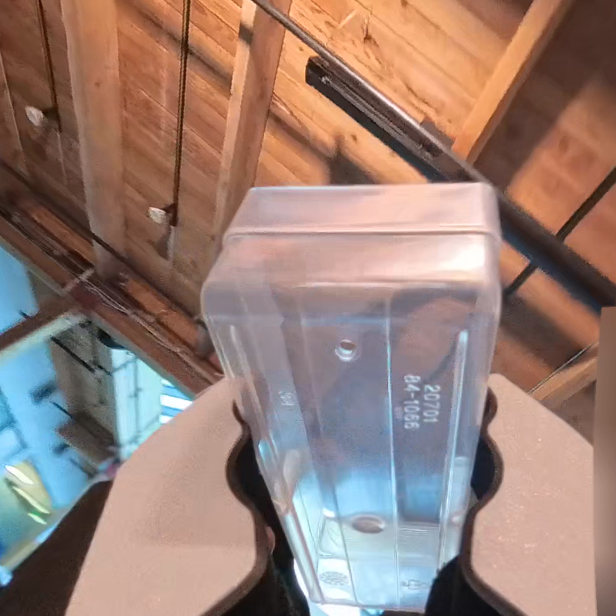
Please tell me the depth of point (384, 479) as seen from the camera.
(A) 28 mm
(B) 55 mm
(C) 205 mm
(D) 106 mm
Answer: D
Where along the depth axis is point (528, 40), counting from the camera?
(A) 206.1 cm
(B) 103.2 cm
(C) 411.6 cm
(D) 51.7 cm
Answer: A
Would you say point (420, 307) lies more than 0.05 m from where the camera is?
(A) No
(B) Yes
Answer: B
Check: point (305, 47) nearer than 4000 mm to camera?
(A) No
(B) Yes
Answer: B
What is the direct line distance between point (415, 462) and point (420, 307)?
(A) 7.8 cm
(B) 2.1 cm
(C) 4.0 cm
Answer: C
